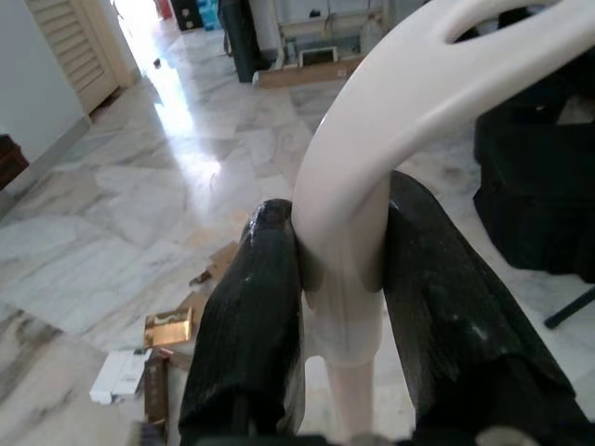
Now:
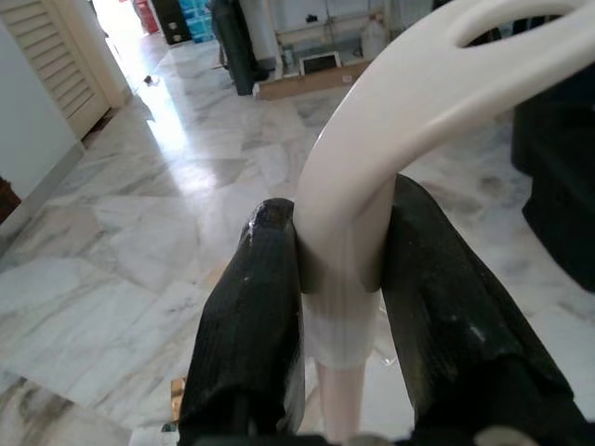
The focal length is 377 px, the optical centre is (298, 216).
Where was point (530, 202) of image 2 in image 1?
[479, 190]
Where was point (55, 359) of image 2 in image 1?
[49, 297]
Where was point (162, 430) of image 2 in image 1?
[134, 353]
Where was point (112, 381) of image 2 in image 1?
[97, 316]
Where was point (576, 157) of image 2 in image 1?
[512, 149]
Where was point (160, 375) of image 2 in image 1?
[138, 314]
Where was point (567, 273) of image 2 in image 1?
[499, 251]
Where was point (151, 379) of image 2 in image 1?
[130, 316]
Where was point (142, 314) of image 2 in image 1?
[128, 265]
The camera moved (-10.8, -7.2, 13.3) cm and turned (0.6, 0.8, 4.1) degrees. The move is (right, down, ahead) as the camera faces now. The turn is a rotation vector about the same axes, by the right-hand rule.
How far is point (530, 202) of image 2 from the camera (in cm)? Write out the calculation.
Match in image 1: (479, 190)
Lens distortion: small
With the camera's turn undone = (479, 190) rotated by (-0.6, -0.8, -4.1) degrees = (470, 182)
Disparity in x = 470 - 530 = -60 px
Pixels from centre = 470 - 298 = 172 px
Depth = (focal length × move right - pixels from centre × move ahead) / disparity = (377 × (-10.8) - 172 × 13.3) / (-60) = (-4071.6 - 2287.6) / (-60) = -6359.2 / (-60) = 106.0 cm
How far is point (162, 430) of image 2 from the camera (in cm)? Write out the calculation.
Match in image 1: (134, 353)
Lens distortion: small
With the camera's turn undone = (134, 353) rotated by (-0.6, -0.8, -4.1) degrees = (138, 370)
Disparity in y = 370 - 430 = -60 px
Pixels from centre = 370 - 216 = 154 px
Depth = (focal length × move down - pixels from centre × move ahead) / disparity = (377 × (-7.2) - 154 × 13.3) / (-60) = (-2714.4 - 2048.2) / (-60) = -4762.6 / (-60) = 79.4 cm
